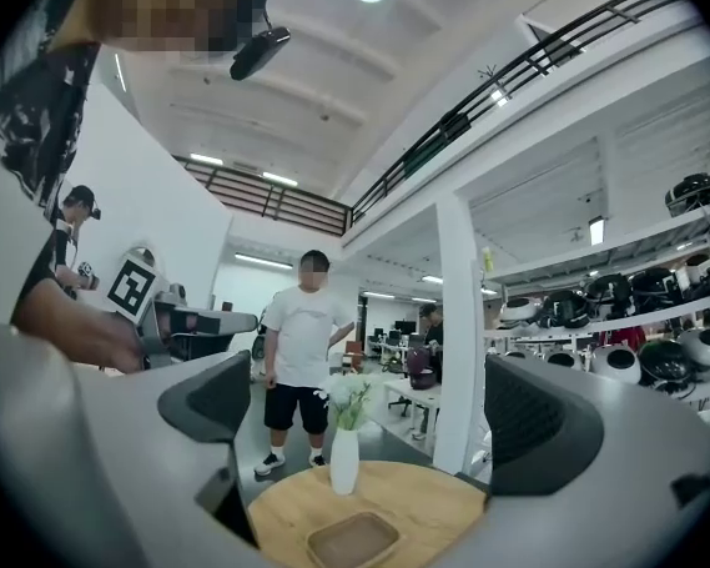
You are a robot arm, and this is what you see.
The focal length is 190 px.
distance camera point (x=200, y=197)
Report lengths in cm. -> Around 135 cm.
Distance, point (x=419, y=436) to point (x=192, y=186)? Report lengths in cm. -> Around 371 cm.
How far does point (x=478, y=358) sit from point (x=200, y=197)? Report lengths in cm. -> Around 268 cm.
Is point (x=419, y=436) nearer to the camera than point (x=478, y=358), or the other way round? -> Point (x=478, y=358).
